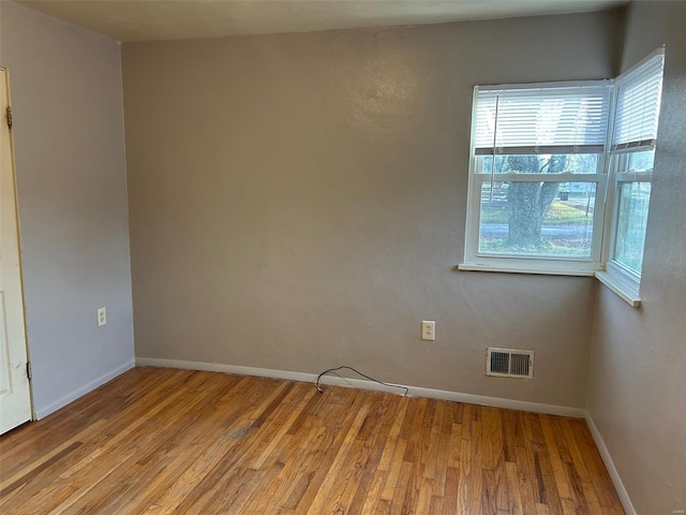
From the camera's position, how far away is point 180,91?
310 centimetres

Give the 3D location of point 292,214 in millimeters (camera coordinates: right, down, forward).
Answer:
(-333, -284, 3051)

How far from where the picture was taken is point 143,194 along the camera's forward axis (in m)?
3.26

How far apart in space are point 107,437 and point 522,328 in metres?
2.42

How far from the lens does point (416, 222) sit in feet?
9.36

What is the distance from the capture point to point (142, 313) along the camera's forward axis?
3.41m

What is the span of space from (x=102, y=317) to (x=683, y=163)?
3.25 m

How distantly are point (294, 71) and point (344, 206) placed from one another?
0.90 metres

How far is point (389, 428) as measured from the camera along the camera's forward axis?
8.64ft

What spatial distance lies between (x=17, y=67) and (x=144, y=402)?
201 centimetres

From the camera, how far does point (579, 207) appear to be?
8.70 feet

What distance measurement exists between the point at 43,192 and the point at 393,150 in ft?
6.65

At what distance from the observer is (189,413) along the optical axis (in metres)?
2.78

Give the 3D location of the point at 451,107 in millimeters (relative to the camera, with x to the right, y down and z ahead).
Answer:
(631, -867, 2703)

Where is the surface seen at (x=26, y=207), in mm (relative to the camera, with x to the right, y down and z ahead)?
(-1720, -271, 2531)

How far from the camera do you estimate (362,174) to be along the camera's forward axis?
9.48ft

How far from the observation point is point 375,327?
3039 mm

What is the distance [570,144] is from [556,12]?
0.69 metres

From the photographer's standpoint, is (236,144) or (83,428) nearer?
(83,428)

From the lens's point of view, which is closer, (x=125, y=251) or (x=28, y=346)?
(x=28, y=346)

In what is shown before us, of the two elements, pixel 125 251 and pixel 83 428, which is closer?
pixel 83 428
